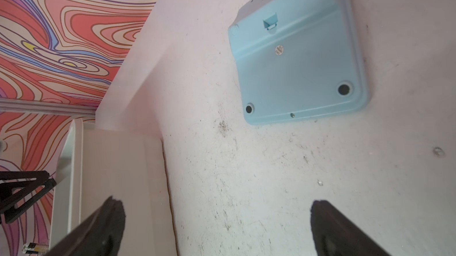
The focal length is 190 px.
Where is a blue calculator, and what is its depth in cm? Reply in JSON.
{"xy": [300, 64], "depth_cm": 17.7}
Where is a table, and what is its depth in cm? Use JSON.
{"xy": [402, 138], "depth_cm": 13.7}
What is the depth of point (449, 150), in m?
0.12
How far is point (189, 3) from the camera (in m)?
0.37
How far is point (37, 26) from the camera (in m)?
0.52
